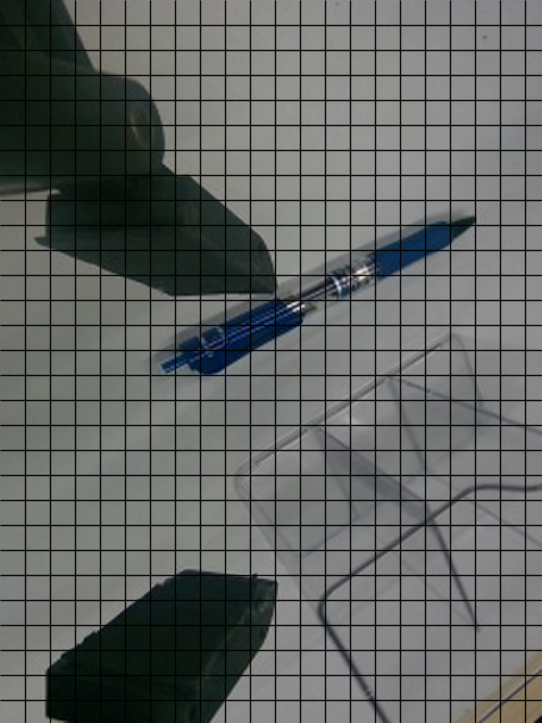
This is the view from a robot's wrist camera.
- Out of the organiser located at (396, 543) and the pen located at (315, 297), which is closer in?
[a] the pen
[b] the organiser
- b
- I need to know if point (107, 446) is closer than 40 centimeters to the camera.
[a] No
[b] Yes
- b
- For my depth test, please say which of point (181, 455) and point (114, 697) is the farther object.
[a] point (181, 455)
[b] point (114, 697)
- a
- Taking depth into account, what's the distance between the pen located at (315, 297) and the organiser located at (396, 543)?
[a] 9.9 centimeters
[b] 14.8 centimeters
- a
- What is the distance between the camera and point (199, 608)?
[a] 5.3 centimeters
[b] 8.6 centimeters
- b
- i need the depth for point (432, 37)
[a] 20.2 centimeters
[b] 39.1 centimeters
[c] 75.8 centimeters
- a
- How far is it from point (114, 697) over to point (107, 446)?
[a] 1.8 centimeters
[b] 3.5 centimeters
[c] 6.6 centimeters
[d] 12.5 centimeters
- d
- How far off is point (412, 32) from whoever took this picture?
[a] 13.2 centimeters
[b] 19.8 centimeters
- b
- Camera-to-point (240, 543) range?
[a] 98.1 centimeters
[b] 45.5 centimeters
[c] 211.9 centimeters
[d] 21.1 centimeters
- d
